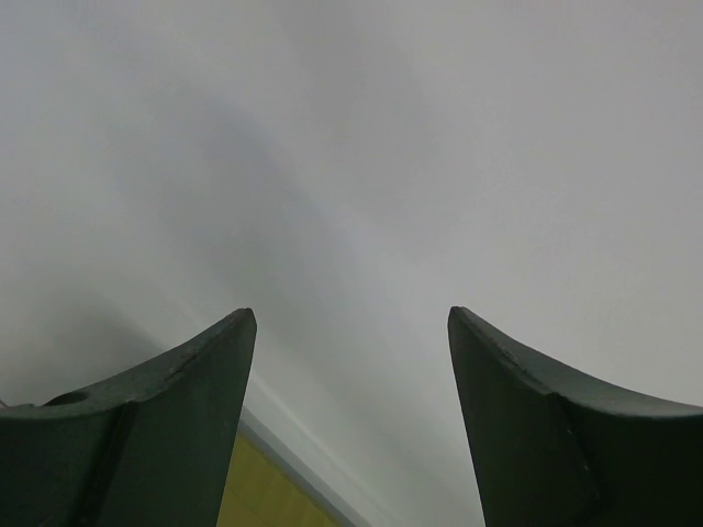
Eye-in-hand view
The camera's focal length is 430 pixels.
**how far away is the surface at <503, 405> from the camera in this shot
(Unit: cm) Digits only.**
9.6

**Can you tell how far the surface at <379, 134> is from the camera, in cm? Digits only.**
23.7

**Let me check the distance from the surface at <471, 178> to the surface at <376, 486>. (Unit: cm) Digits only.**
24.7

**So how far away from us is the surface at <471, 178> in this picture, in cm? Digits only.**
23.7

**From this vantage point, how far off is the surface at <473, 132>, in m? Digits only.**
0.229

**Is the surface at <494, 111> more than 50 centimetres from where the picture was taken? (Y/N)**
N

